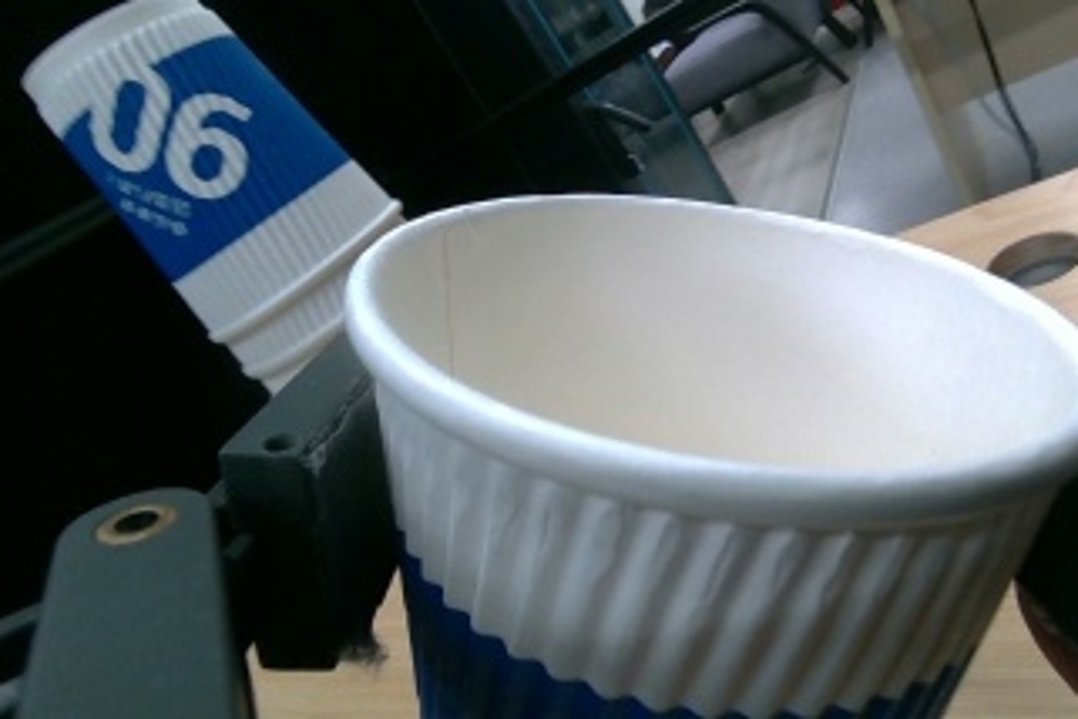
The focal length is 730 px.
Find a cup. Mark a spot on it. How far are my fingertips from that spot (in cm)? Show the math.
Where the fingertips would meet: at (686, 371), depth ≈ 11.2 cm
Cup: at (236, 189), depth ≈ 21.7 cm
Ahead = object depth - fingertip depth = 21.7 - 11.2 = 10.5 cm
Right of the fingertips ≈ -12.6 cm
Down from the fingertips ≈ -4.6 cm
Total distance = sqrt(ahead^2 + right^2 + down^2) = sqrt(10.5^2 + (-12.6)^2 + (-4.6)^2) = 17.0 cm
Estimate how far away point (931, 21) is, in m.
1.35
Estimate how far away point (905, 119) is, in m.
2.43
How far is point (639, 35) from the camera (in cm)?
115.7
